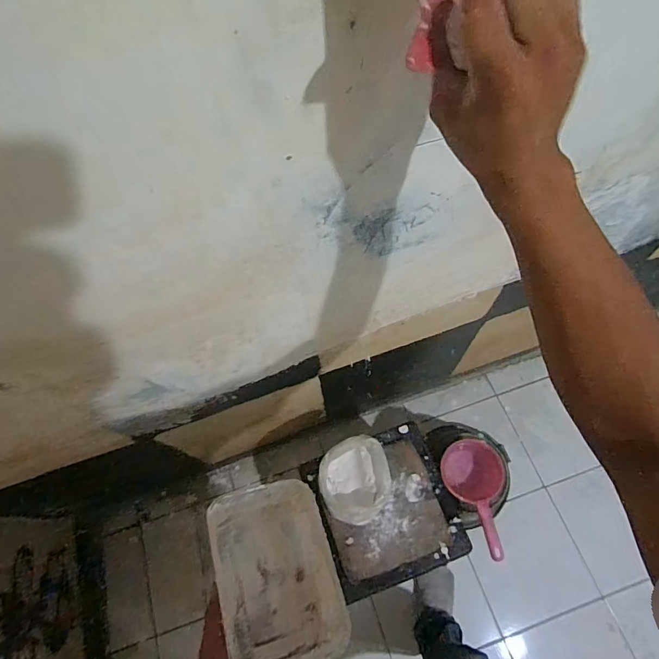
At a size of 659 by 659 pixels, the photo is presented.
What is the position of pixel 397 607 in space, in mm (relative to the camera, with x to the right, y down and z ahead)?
(180, 738, 1129)

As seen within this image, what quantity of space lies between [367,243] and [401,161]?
0.128m

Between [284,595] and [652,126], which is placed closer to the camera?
[284,595]

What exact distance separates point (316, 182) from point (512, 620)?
4.148ft

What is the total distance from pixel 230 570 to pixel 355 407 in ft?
2.921

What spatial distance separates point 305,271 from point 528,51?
35.0 cm

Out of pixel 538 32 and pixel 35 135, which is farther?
pixel 35 135

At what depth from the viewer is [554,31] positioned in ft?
0.734

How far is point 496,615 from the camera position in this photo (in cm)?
113.3

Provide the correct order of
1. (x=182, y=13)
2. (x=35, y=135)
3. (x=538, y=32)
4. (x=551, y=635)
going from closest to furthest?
(x=538, y=32) < (x=182, y=13) < (x=35, y=135) < (x=551, y=635)

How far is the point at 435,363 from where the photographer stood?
4.462 ft

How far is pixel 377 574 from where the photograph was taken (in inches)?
33.45

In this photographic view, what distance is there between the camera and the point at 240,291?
0.522m

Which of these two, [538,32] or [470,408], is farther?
[470,408]

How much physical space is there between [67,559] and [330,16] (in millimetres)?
1271

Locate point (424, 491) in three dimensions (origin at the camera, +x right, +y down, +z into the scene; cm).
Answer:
(20.6, 35.0, 91.7)

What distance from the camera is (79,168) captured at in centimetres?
32.0

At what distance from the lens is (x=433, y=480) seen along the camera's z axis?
932 mm

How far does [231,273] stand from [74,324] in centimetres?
18.3

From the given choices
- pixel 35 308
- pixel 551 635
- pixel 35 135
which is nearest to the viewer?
pixel 35 135

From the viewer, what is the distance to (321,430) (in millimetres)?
1280

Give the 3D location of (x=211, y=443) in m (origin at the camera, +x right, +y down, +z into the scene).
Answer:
(-0.289, 0.278, 1.039)

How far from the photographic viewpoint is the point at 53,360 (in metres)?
0.528
